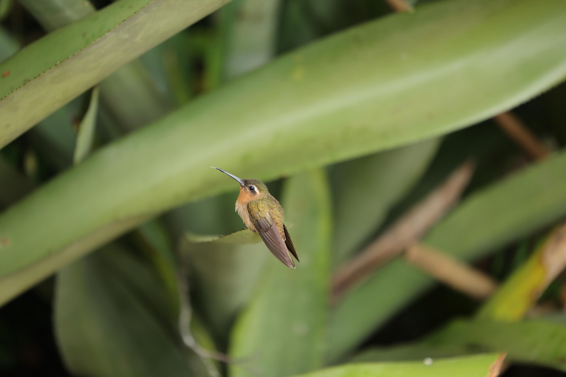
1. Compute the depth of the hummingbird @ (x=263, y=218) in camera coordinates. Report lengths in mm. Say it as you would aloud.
Six hundred one millimetres.
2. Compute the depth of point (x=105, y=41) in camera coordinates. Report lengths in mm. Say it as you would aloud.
Seven hundred one millimetres.
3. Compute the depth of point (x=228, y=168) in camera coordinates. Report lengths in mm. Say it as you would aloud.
Eight hundred ninety-five millimetres.
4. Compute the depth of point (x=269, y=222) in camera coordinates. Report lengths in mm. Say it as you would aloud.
Six hundred millimetres.
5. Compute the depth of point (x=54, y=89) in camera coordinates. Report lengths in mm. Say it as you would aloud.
Seven hundred fourteen millimetres.
